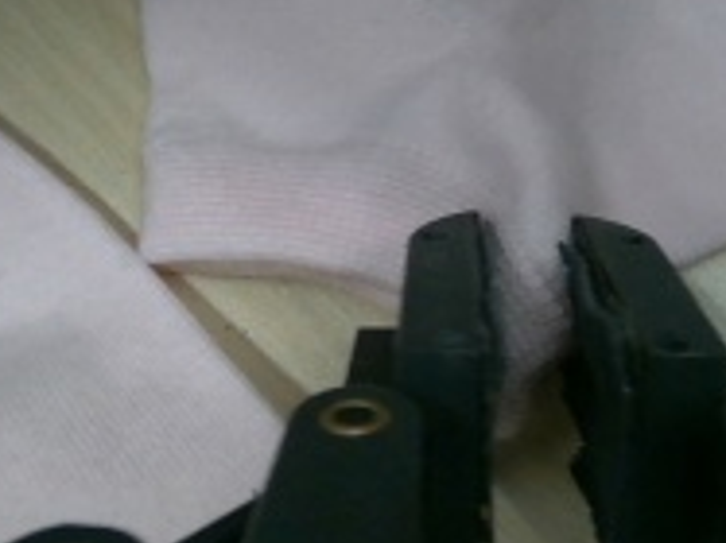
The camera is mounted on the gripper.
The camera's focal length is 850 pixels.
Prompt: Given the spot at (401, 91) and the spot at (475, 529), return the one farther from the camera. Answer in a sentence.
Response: Given the spot at (401, 91) and the spot at (475, 529), the farther one from the lens is the spot at (401, 91).

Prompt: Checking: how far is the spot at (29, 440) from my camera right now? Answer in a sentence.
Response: From where the picture was taken, the spot at (29, 440) is about 11cm away.

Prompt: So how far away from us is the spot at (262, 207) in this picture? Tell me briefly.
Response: The spot at (262, 207) is at a depth of 12cm.

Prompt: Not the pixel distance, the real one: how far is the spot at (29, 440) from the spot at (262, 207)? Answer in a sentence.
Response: Measured in 3D, the distance from the spot at (29, 440) to the spot at (262, 207) is 4cm.

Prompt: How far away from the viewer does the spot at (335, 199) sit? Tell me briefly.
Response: The spot at (335, 199) sits 10cm from the camera.

